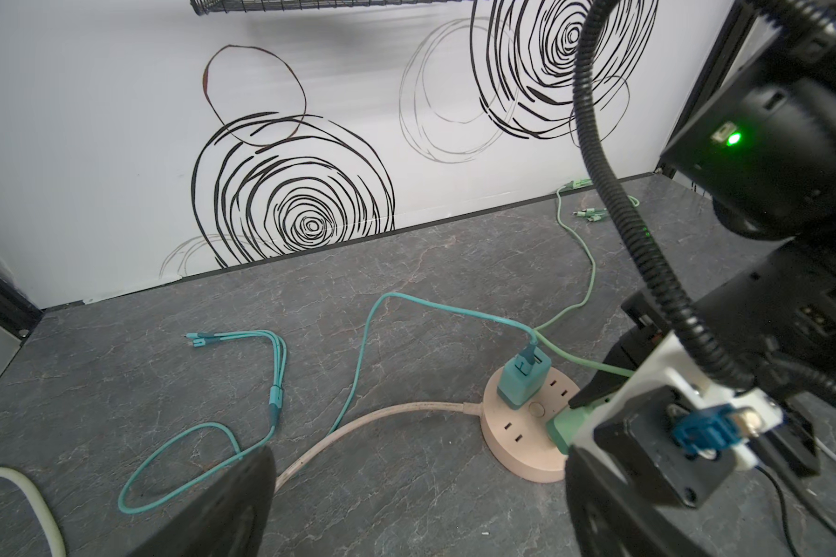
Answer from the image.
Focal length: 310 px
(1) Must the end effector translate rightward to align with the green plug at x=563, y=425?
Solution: yes
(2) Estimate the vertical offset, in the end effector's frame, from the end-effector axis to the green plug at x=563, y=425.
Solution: down: 114 millimeters
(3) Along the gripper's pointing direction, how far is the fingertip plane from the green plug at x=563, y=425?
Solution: 107 millimeters
